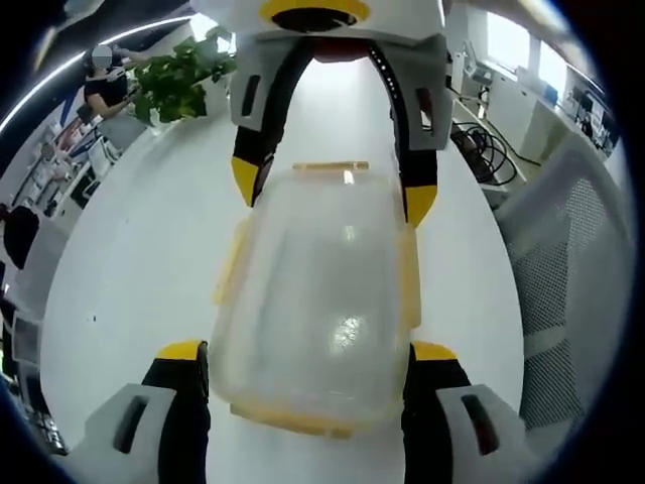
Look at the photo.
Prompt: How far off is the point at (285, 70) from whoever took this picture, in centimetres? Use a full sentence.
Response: Relative to the camera, the point at (285, 70) sits at a depth of 8.3 cm.

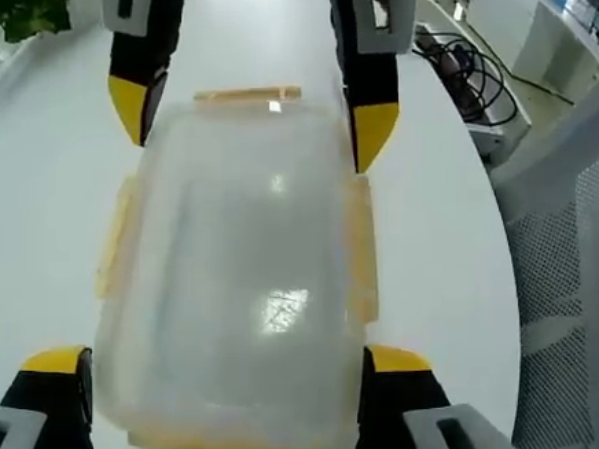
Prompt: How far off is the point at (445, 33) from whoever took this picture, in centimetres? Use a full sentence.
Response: Relative to the camera, the point at (445, 33) sits at a depth of 42.8 cm.

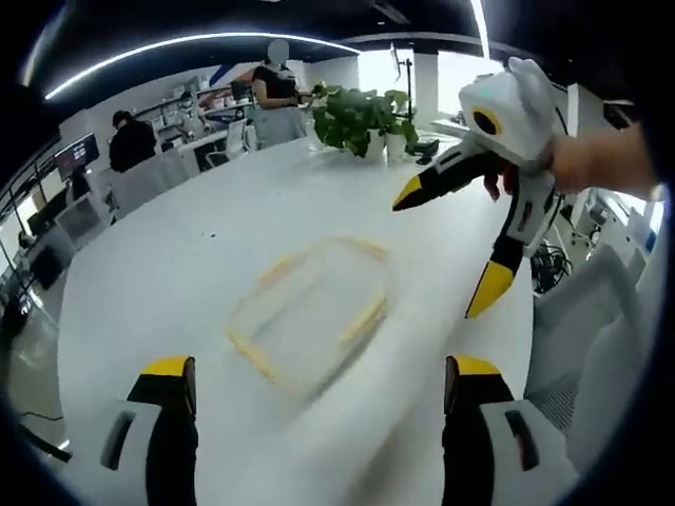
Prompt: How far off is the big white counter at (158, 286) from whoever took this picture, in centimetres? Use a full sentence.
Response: Relative to the camera, the big white counter at (158, 286) sits at a depth of 31.3 cm.

